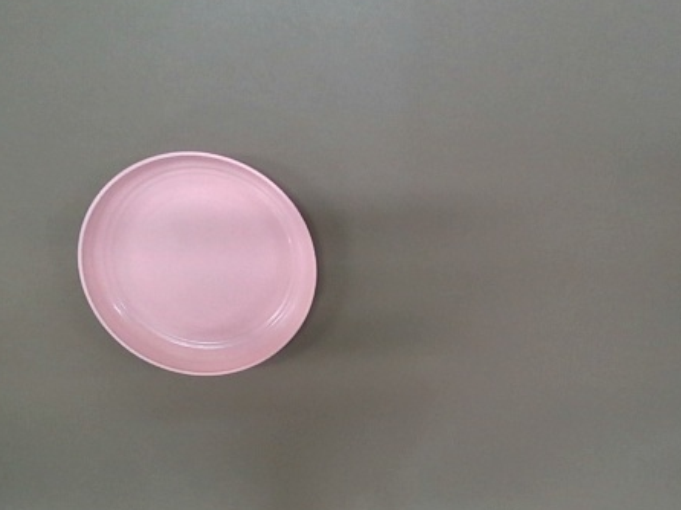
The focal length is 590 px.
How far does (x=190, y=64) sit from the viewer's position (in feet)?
1.562

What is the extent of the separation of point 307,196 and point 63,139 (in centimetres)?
20.1

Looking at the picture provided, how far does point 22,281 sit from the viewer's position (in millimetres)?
520

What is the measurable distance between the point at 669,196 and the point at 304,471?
43.2 cm

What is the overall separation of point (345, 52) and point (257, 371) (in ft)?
0.954

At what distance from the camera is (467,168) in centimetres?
50.8

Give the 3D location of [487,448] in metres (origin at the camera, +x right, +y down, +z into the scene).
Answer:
(0.151, 0.199, 0.590)

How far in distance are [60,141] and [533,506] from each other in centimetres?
58.0

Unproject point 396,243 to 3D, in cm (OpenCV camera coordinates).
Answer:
(4.9, -0.9, 52.4)

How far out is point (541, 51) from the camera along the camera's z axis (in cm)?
48.3

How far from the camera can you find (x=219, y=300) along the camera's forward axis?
530 millimetres

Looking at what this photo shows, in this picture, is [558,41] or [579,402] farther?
[579,402]

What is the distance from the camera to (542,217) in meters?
0.523

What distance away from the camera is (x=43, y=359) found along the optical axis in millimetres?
542

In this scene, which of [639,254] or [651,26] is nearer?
[651,26]

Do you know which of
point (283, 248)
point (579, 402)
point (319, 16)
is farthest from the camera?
point (579, 402)

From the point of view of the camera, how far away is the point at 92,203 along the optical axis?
48.0cm

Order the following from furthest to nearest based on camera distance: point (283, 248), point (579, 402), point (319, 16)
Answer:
point (579, 402), point (283, 248), point (319, 16)

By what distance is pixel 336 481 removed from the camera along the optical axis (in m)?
0.594

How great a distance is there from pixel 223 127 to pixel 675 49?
0.373 m

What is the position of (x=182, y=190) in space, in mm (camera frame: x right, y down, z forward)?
(-131, -53, 500)

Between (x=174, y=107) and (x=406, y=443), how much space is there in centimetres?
37.9
